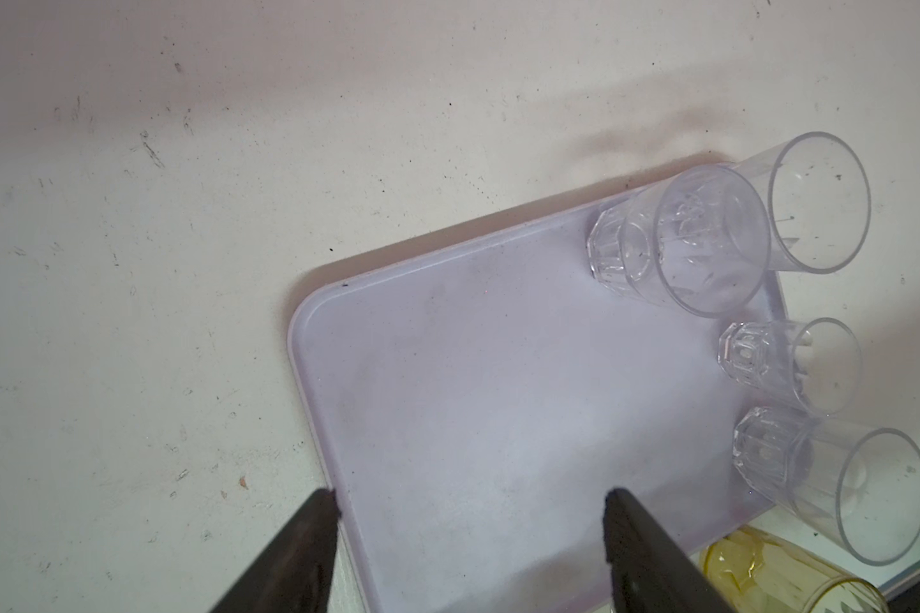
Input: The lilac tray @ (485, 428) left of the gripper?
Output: no
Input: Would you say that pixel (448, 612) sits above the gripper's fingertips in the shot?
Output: no
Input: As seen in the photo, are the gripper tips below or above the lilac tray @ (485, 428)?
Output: below
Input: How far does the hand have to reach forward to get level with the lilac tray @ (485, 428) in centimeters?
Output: around 16.6 cm
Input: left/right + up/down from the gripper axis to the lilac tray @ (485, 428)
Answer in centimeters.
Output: right by 1.3 cm, down by 14.1 cm
